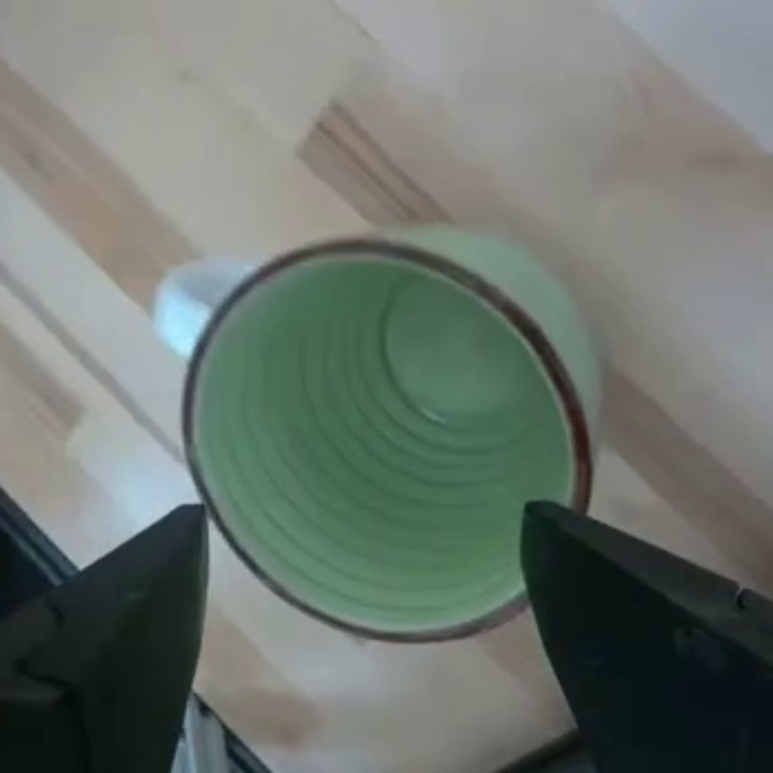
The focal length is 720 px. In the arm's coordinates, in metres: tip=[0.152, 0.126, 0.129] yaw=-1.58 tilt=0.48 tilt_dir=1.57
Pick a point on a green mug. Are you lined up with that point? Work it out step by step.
Green mug: at (463, 412)
Going straight down, the gripper lands at: (515, 348)
Error right in the picture ≈ -0.012 m
Error up in the picture ≈ -0.020 m
Picture right, in the arm's axes = (cos(yaw), sin(yaw)) = (cos(-1.58), sin(-1.58)) = (-0.009, -1.000)
Picture up, in the arm's axes = (-sin(yaw), cos(yaw)) = (1.000, -0.009)
Move = error right × picture right + error up × picture up = -0.012 × (-0.009, -1.000) + (-0.020) × (1.000, -0.009) = (-0.020, 0.012) m
Target = tip + move = (0.152, 0.126) + (-0.020, 0.012) = (0.132, 0.138) m
Length of the move = √((-0.020)² + 0.012²) = 0.023 m
Lined up (within 0.02 m)? 0.023 ≥ 0.02, so no
